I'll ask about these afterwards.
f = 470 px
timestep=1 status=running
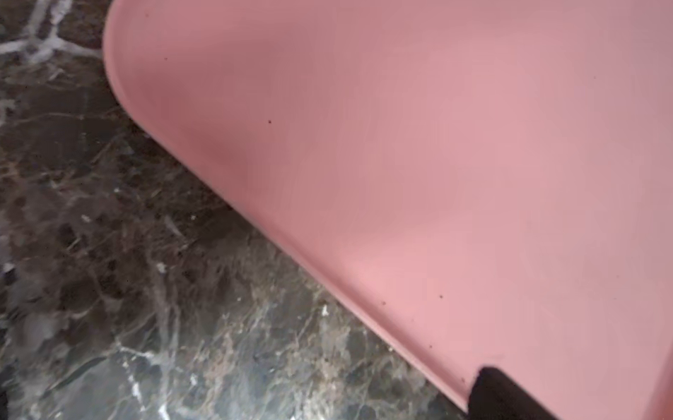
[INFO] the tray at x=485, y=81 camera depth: 21.8 cm.
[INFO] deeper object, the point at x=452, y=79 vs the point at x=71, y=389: The point at x=452, y=79.
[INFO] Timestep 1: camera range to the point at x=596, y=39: 24.4 cm.
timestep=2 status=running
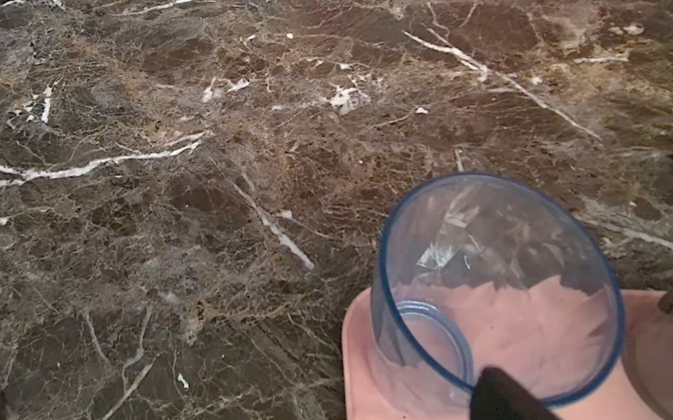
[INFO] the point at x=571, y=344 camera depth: 21.5 cm.
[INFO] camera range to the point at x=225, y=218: 35.4 cm.
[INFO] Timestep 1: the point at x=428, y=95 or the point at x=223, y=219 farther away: The point at x=428, y=95.
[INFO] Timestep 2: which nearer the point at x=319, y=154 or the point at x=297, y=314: The point at x=297, y=314.
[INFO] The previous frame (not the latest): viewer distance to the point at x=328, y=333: 18.8 cm.
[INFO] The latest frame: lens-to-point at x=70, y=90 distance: 38.9 cm.
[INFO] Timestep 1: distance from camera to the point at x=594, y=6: 24.4 cm.
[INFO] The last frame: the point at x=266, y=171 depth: 37.4 cm.
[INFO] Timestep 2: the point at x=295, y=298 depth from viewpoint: 33.6 cm.
